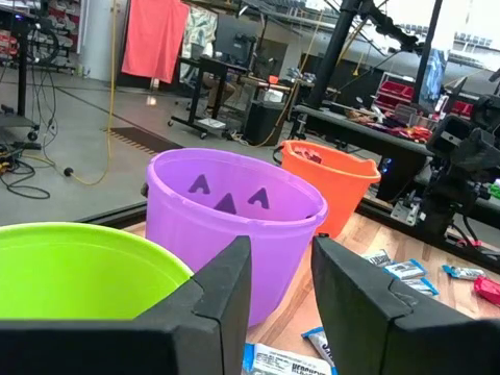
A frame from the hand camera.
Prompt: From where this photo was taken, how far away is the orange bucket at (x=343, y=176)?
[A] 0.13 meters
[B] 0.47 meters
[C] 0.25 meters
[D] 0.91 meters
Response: [B] 0.47 meters

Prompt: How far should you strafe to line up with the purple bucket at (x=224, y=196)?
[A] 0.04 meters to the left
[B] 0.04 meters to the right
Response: [A] 0.04 meters to the left

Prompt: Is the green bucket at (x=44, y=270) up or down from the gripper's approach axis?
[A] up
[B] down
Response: [B] down

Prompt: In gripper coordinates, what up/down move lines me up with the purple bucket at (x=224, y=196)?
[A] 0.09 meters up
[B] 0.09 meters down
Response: [B] 0.09 meters down

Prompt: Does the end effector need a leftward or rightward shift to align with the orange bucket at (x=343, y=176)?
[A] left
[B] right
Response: [B] right

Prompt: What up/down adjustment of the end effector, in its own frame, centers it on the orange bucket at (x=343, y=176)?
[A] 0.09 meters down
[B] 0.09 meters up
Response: [A] 0.09 meters down

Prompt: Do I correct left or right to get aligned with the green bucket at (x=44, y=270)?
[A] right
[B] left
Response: [B] left

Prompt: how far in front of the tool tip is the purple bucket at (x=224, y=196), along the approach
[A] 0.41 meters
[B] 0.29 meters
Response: [B] 0.29 meters

